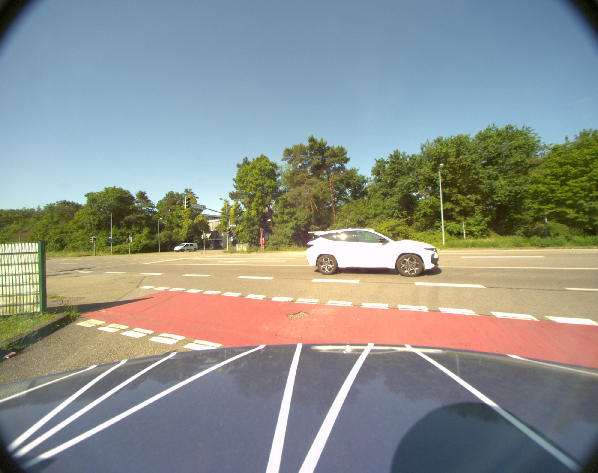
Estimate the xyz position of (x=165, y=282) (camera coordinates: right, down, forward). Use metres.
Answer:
(-5.39, 1.73, 8.43)

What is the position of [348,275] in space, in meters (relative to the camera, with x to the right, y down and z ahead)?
(1.62, 1.24, 7.08)

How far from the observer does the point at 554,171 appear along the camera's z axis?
60.4 ft

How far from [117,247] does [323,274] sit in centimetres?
5039

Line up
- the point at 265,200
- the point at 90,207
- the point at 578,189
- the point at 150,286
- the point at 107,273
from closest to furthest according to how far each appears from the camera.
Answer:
the point at 150,286
the point at 107,273
the point at 578,189
the point at 265,200
the point at 90,207

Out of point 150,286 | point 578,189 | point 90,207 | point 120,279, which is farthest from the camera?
point 90,207

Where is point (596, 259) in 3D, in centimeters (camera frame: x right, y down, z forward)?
(1156, 80, 819)

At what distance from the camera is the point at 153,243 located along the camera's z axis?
45.7 meters

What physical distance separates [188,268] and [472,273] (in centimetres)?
1322

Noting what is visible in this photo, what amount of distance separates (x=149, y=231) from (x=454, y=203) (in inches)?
2375

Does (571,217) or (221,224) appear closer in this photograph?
(571,217)

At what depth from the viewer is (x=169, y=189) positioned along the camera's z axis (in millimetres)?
61664

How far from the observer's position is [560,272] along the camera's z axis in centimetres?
629

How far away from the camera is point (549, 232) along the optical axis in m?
27.2

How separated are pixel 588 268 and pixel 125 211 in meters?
65.4

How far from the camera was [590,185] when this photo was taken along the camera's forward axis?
636 inches

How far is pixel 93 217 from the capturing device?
4541 centimetres

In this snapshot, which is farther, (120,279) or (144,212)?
(144,212)

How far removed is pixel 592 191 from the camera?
1655 centimetres

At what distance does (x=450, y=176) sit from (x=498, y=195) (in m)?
6.37

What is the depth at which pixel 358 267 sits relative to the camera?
707 centimetres

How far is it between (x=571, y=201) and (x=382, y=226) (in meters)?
14.9

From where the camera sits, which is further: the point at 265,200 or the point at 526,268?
the point at 265,200
